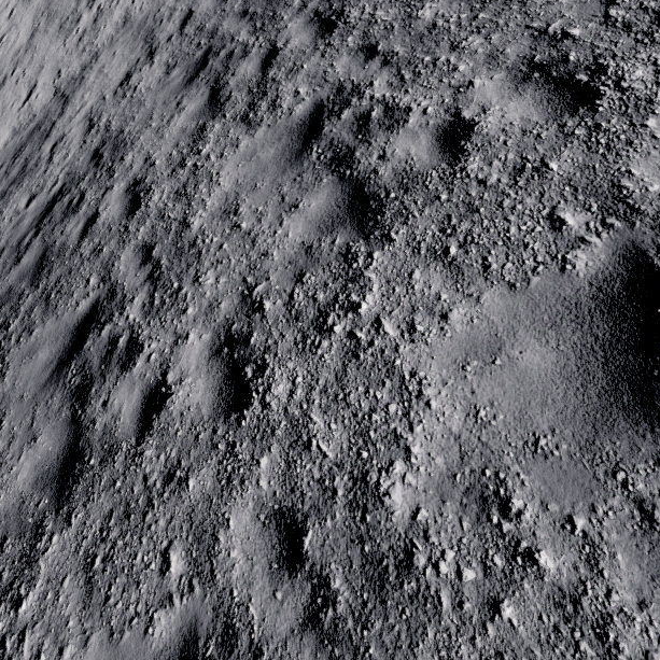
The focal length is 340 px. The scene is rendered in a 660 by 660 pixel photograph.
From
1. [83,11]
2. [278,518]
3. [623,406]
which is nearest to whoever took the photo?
[623,406]

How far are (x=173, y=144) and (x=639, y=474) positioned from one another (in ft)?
23.1

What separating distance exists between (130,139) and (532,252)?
24.1 feet

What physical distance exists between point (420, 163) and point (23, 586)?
18.4ft

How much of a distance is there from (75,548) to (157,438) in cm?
119

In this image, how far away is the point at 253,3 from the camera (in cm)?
700

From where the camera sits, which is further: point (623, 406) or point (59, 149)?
point (59, 149)

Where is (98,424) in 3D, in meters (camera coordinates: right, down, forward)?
(-2.53, 1.04, 3.72)

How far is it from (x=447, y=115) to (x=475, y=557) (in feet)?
13.1

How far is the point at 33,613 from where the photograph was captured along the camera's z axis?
3012 millimetres

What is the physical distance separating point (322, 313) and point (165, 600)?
2.59m

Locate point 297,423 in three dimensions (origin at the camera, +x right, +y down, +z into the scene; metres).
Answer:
(-0.27, 0.77, 2.83)

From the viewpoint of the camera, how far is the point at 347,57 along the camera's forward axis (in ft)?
16.0

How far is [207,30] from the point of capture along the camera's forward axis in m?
7.37

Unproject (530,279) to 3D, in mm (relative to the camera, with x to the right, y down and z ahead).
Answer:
(1509, -379, 2618)

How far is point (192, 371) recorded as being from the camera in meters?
3.52

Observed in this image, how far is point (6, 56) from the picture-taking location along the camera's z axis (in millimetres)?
11381

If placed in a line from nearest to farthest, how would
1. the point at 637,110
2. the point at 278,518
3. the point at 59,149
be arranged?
1. the point at 278,518
2. the point at 637,110
3. the point at 59,149

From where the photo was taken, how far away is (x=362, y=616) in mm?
2114

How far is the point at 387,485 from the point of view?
238cm

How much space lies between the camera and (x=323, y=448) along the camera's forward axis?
105 inches

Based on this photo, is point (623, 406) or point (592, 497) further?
point (623, 406)

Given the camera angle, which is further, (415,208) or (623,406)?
(415,208)
